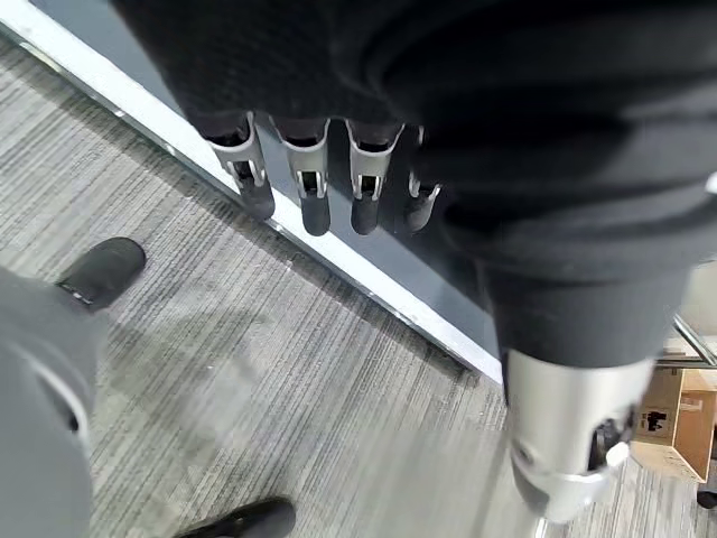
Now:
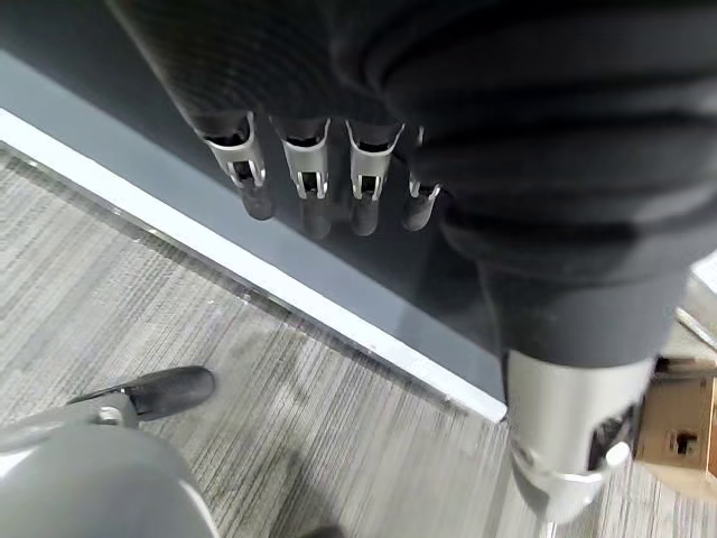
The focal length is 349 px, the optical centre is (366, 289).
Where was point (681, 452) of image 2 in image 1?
[651, 429]
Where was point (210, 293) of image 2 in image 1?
[256, 256]
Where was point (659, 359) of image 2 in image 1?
hidden
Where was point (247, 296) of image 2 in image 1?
[289, 262]
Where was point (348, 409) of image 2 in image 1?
[376, 375]
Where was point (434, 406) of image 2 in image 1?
[448, 377]
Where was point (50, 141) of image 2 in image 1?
[130, 88]
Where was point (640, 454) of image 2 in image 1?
hidden
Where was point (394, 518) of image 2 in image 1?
[410, 474]
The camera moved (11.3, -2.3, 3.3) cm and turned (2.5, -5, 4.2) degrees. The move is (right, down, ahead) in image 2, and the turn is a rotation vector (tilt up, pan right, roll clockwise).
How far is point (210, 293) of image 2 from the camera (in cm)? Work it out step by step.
Match in image 1: (256, 256)
Lens distortion: small
Without the rotation = (256, 256) rotated by (-2.5, 5, -4.2) degrees = (287, 279)
Shift in x = 287 - 210 = 77 px
Pixels from centre = 287 - 366 = -79 px
Depth = (focal length × move right - pixels from centre × move ahead) / shift = (349 × 11.3 - (-79) × 3.3) / 77 = (3943.7 - (-260.7)) / 77 = 4204.4 / 77 = 54.6 cm
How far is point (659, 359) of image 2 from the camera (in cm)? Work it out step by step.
Match in image 1: hidden, so can't triangulate
Depth by eye ≈ 80.9 cm
